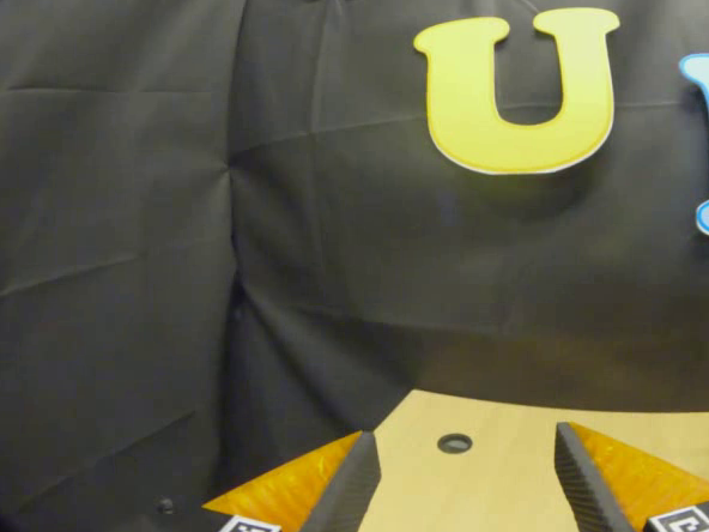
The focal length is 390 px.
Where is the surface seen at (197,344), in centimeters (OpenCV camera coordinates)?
(-34.3, 18.2, 74.7)

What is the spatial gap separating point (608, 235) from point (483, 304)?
246 millimetres

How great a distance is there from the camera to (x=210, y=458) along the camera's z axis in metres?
0.703

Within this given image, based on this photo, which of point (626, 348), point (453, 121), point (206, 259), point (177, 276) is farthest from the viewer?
point (206, 259)

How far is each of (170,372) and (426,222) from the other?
59.9 centimetres

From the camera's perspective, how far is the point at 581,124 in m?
0.475

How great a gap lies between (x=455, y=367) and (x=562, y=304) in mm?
241

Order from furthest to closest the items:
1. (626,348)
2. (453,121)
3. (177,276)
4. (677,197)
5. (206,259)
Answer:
1. (206,259)
2. (177,276)
3. (453,121)
4. (626,348)
5. (677,197)

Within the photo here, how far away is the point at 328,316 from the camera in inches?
31.51

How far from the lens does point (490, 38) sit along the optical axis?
0.543 meters

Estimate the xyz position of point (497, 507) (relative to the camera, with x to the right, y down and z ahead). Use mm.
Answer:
(160, 368, 383)

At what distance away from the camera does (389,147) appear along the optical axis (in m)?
0.663

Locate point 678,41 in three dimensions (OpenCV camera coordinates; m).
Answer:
(0.507, -0.450, 0.354)

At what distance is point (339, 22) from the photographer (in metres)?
0.715

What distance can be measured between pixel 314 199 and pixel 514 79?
0.463 meters

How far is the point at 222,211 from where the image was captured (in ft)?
2.756

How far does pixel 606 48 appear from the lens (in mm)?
437

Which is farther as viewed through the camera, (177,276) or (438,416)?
(177,276)

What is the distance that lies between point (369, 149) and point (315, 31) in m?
0.406

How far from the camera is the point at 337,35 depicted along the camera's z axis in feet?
2.355

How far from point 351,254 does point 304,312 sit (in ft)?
0.651

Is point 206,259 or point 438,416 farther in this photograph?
point 206,259

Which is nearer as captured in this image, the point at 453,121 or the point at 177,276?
the point at 453,121
